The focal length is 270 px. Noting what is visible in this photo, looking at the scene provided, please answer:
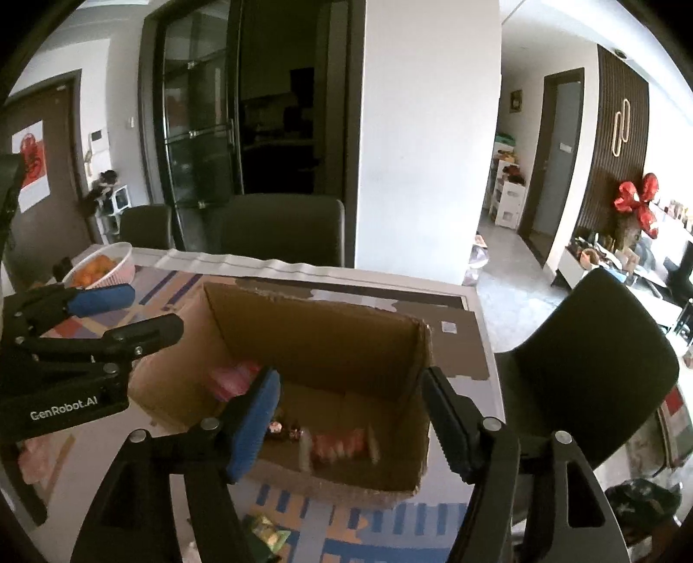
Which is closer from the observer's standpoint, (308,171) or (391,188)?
(391,188)

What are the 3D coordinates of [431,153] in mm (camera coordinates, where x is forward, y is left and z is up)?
(1018, -358, 637)

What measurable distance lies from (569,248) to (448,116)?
1.60 meters

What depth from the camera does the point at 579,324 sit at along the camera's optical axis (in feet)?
1.45

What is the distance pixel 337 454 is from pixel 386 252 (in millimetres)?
1205

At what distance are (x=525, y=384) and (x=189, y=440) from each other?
740 mm

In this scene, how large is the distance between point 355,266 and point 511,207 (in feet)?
8.34

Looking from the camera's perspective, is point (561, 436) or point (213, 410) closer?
point (561, 436)

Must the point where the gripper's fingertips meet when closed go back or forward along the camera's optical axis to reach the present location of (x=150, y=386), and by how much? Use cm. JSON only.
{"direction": "forward", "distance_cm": 5.0}

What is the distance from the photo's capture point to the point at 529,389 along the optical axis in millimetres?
551

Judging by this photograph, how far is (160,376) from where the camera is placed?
0.19 meters

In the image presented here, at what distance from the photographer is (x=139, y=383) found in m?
0.16

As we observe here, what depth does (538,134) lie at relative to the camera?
2.06 m

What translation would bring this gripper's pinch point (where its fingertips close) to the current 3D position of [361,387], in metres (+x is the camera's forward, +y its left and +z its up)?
(0.172, -0.012, -0.068)

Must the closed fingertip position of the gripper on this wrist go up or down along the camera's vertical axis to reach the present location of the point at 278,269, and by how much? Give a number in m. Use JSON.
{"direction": "up", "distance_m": 0.100}

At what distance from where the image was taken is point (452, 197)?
44.04 inches

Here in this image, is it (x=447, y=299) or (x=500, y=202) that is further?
(x=500, y=202)

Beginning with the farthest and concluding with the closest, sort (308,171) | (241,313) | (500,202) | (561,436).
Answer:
(500,202), (308,171), (241,313), (561,436)

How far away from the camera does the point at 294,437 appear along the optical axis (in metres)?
0.27

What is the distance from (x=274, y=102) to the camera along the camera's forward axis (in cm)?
116.1

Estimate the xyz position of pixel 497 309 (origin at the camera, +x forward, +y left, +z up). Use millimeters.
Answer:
(1659, -1022, -77)

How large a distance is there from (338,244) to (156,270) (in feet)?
1.62

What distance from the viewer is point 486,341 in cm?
41.1

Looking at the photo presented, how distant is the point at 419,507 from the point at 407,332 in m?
0.19

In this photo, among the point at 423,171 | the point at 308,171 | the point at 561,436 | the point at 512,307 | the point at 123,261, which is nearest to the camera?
the point at 561,436

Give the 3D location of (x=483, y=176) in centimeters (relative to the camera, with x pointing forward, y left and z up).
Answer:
(101.6, -60.6, 55.6)

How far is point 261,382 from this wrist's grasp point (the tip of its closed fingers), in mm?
47
